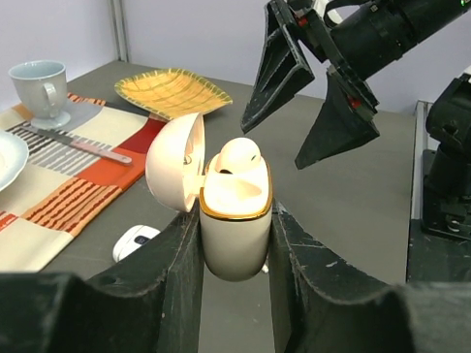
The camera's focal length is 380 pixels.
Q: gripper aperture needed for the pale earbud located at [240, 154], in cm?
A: Approximately 1.4 cm
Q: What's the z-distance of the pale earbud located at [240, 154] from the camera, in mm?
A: Approximately 133 mm
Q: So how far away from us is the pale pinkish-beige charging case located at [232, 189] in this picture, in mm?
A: Approximately 118 mm
